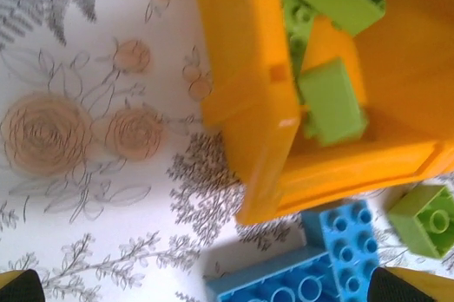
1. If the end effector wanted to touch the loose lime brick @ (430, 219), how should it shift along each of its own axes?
13.1 cm to the right, 4.3 cm down and 8.9 cm forward.
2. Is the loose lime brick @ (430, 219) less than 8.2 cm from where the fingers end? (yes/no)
No.
